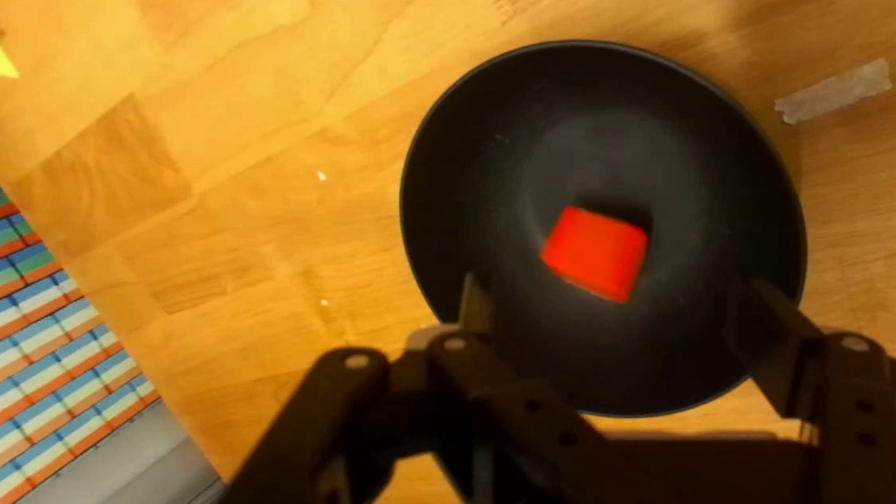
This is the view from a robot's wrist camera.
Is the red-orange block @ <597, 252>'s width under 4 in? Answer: yes
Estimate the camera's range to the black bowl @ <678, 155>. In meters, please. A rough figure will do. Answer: about 0.27 m
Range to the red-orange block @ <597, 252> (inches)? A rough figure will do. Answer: about 10 in
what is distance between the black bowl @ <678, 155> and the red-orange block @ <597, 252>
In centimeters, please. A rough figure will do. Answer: about 6 cm
